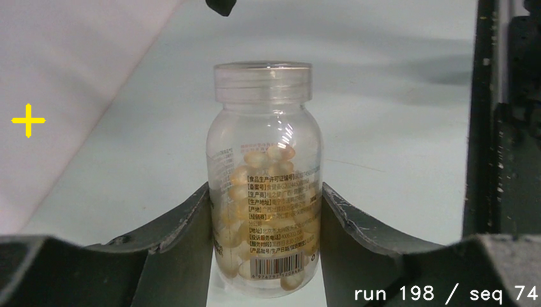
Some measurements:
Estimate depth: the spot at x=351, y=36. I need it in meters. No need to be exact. 0.52
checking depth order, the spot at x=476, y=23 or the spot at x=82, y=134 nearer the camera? spot at x=476, y=23
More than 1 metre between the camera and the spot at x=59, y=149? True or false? False
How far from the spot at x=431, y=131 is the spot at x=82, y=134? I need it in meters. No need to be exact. 0.67
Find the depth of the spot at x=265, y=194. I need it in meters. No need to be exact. 0.10
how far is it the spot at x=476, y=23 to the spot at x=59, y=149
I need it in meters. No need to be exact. 0.81
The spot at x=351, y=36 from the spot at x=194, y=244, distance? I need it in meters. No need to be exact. 0.53
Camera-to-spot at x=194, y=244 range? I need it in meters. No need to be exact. 0.10
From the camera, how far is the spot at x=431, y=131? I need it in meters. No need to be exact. 0.39
